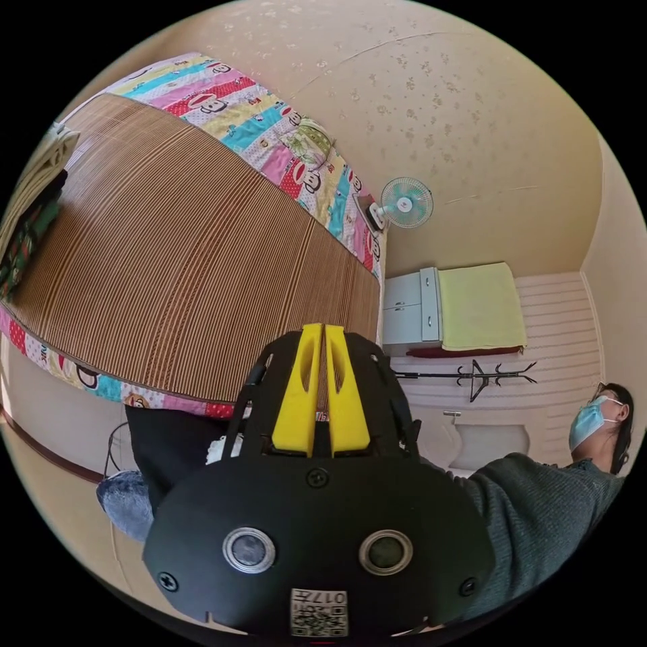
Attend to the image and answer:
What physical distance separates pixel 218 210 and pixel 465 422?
2.947m

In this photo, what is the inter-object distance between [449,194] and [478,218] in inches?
17.28

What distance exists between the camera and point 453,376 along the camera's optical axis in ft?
6.488

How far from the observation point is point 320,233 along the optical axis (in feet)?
3.013

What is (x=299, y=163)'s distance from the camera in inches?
32.82

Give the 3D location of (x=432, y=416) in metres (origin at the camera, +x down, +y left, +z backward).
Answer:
(1.149, -1.380, -2.112)

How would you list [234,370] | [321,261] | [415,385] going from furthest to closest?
[415,385] → [321,261] → [234,370]

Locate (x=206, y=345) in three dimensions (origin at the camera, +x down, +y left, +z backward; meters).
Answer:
(0.046, 0.351, -0.483)

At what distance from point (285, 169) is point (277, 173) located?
0.084 meters

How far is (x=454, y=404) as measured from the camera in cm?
196.7

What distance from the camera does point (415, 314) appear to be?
2182mm

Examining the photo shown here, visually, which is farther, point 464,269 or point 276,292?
point 464,269

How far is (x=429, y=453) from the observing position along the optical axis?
1.965 meters

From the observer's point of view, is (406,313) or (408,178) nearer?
(408,178)

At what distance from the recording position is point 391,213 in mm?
1307

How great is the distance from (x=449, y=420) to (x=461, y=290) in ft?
5.464

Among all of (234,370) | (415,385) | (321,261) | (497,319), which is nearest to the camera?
(234,370)

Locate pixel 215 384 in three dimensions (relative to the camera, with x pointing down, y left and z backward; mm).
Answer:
(161, 330, -485)

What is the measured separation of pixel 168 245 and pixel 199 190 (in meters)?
0.249

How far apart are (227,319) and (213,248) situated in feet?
0.781

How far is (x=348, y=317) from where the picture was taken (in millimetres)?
1027

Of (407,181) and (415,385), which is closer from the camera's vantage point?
(407,181)

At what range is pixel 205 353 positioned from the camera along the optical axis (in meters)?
0.477
